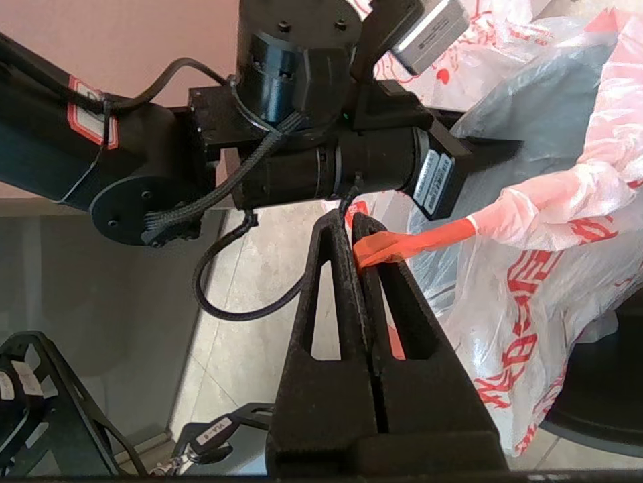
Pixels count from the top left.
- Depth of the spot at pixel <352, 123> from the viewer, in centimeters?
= 27.5
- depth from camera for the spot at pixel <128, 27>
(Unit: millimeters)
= 569
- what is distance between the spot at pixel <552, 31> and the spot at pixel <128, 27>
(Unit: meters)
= 0.514
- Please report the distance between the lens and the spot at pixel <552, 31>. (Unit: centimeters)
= 42.2
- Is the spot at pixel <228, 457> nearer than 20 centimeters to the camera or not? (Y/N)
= N.
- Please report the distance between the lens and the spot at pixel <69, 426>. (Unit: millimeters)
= 423
